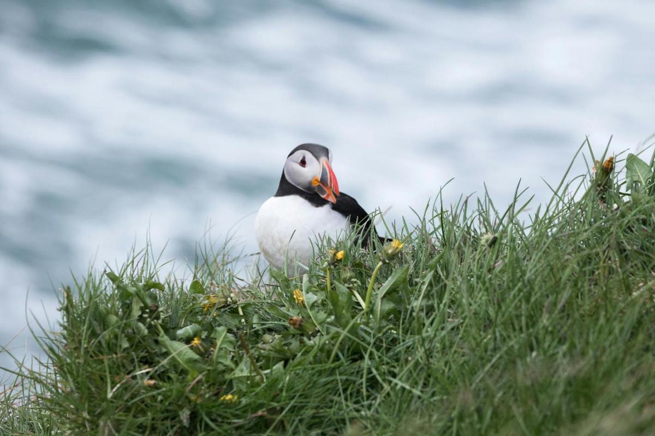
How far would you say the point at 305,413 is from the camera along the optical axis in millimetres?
6363

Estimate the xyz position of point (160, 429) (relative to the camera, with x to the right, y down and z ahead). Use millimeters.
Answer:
(-816, 1038, 6633)

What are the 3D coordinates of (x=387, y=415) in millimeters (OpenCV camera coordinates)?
(271, 896, 6133)

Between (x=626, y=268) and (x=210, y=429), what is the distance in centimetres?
226

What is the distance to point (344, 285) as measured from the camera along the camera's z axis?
771 cm

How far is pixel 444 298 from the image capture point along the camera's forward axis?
6.76 meters

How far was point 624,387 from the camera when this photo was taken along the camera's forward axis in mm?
5297

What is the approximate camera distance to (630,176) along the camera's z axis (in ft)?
28.0

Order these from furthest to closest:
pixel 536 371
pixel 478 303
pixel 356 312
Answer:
pixel 356 312
pixel 478 303
pixel 536 371

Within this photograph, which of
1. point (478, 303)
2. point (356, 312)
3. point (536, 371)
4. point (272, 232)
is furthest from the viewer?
point (272, 232)

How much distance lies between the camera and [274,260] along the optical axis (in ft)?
35.8

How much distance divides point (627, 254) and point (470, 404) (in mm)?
2296

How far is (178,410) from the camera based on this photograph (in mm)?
6516

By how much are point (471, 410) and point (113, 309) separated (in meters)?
2.49

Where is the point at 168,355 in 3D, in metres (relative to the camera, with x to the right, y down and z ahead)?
(-0.85, 0.73, 7.21)

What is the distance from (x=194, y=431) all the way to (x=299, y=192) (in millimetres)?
4670

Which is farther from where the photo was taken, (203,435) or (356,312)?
(356,312)

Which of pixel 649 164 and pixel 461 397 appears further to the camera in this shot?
pixel 649 164

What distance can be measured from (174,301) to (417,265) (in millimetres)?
1541

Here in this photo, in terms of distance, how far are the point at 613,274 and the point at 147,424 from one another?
2.43 m

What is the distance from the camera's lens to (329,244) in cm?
940

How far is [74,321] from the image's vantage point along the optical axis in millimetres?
7082

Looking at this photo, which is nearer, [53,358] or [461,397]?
[461,397]
